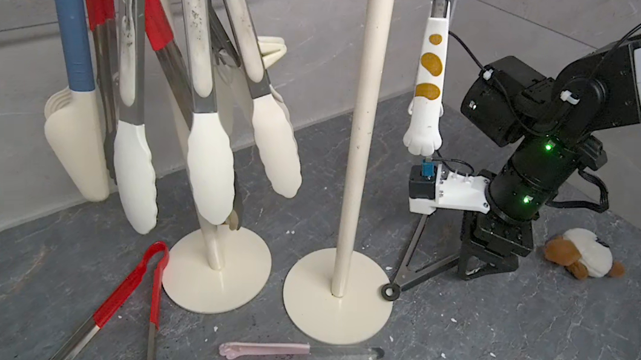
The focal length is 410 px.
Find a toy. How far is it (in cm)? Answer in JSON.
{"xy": [573, 250], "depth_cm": 55.3}
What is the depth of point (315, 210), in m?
0.625
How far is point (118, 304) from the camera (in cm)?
48.3
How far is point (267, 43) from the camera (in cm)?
33.4
